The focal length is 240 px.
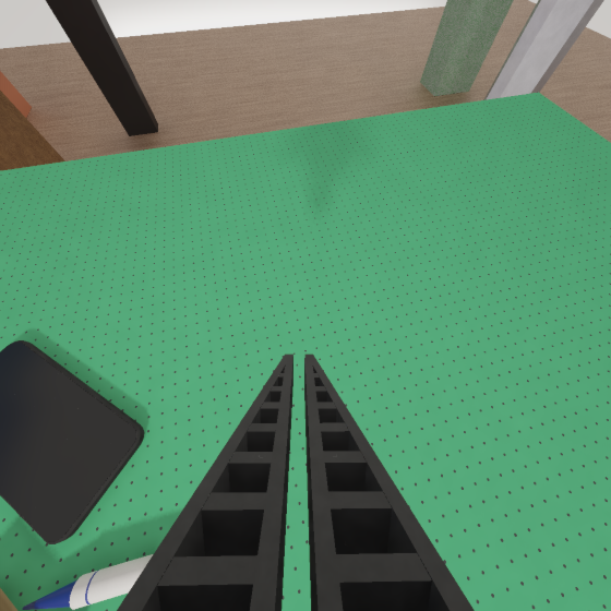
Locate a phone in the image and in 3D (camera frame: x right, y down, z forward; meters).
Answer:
(57,442), at (-0.187, 0.103, 0.178)

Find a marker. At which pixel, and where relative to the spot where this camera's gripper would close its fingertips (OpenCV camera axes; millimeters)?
[94, 586], offset (-122, 137, 31)

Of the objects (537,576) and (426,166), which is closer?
(537,576)

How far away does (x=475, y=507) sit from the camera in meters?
0.166

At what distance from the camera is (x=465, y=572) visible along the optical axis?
15.2 cm

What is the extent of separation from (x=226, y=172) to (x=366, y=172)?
0.195 metres

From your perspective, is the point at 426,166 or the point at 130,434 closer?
the point at 130,434

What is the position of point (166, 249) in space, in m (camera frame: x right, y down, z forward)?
(-0.159, -0.064, 0.271)

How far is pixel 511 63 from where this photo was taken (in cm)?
86.7

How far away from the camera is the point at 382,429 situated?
0.189 m

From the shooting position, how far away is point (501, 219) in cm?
29.0

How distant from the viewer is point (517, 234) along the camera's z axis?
0.280 meters

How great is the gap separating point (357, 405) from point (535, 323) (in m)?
0.193

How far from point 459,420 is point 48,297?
40.5 centimetres

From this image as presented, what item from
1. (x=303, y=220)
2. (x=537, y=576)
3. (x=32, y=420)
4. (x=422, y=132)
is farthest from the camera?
(x=422, y=132)

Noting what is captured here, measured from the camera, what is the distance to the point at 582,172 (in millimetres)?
329

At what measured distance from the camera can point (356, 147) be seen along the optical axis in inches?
14.04

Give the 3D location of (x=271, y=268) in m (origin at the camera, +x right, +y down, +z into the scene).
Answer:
(-0.038, -0.040, 0.258)

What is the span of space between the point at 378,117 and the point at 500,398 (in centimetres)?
44.1
